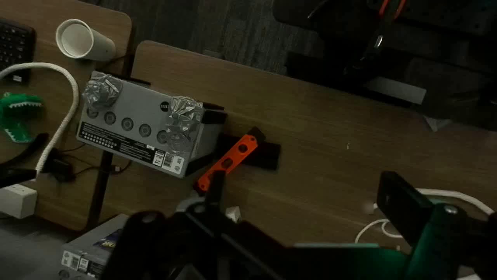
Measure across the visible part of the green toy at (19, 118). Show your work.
True size ~ 13.3 cm
Edges: (18, 143), (22, 93)
Size in pixels = sqrt((22 - 18)**2 + (143 - 93)**2) = 50 px
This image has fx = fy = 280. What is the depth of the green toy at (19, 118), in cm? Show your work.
Distance = focal length * true size / size in pixels = 280 * 13.3 / 50 = 74.5 cm
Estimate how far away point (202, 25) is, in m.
1.43
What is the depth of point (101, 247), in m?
0.62
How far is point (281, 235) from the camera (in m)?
0.73
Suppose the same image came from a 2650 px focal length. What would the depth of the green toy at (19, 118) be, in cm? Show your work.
Distance = focal length * true size / size in pixels = 2650 * 13.3 / 50 = 704.9 cm
